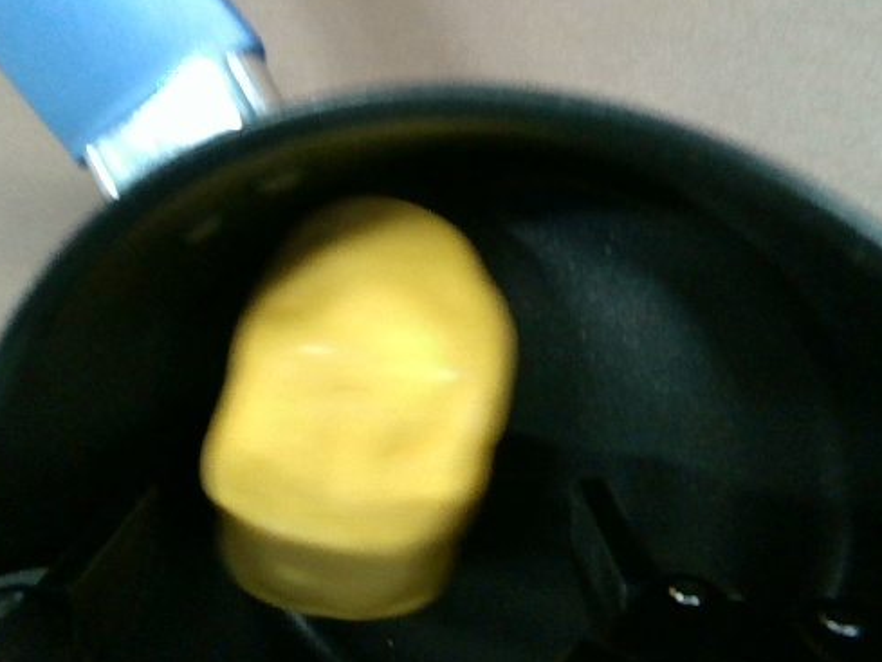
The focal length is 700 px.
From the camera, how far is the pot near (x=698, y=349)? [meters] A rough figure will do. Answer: I'd estimate 0.16 m.
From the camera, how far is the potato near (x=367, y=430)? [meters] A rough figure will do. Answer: I'd estimate 0.11 m.
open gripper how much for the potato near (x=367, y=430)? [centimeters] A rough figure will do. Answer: About 5 cm across.
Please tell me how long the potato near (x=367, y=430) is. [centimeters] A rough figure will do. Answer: It's 8 cm long.
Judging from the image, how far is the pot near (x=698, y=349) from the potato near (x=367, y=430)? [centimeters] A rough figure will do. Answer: Approximately 8 cm.
